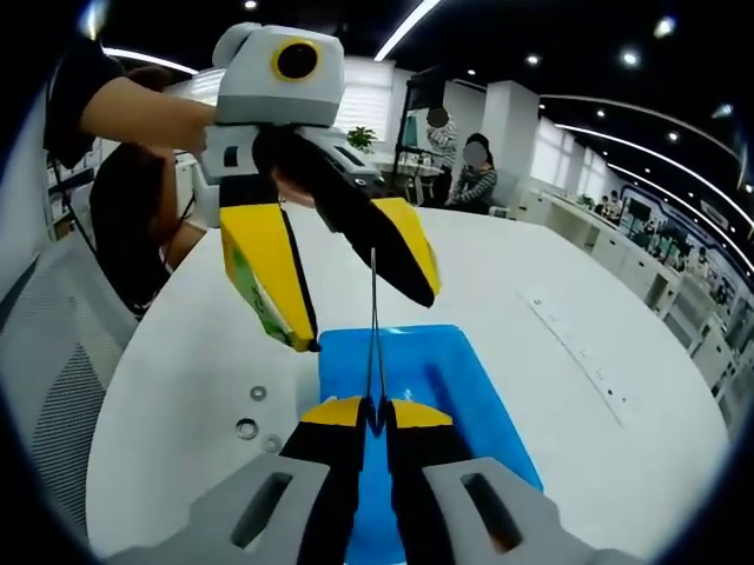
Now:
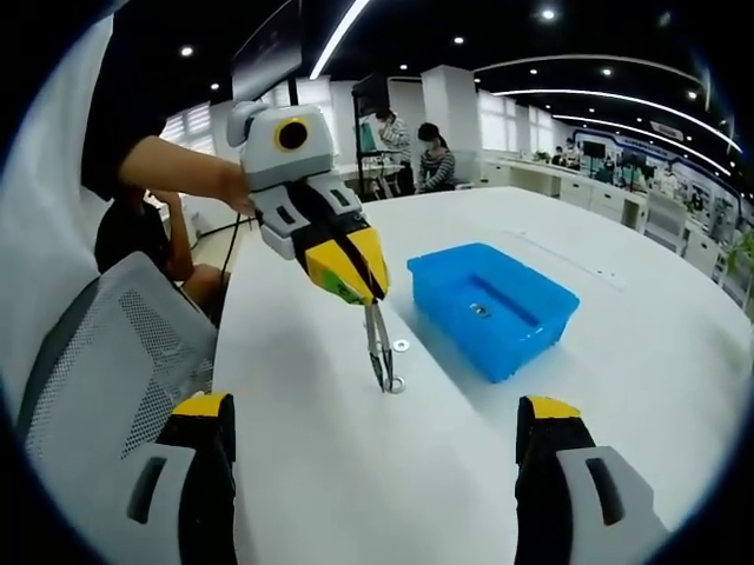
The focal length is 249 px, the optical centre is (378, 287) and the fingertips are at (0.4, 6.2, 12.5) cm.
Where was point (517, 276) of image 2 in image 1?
[476, 390]
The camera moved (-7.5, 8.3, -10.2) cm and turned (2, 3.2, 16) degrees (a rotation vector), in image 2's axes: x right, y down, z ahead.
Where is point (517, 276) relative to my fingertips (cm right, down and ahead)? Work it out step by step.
Same point in image 1: (476, 390)
Lens distortion: too large to triangulate
Estimated depth ≈ 26.6 cm
Right of the camera ≈ 16.8 cm
Down from the camera ≈ -1.3 cm
From the fingertips = (right, down, depth) - fingertips = (16.8, -1.3, 26.6) - (0.4, 6.2, 12.5) = (16.4, -7.5, 14.1) cm
Between the fingers? no
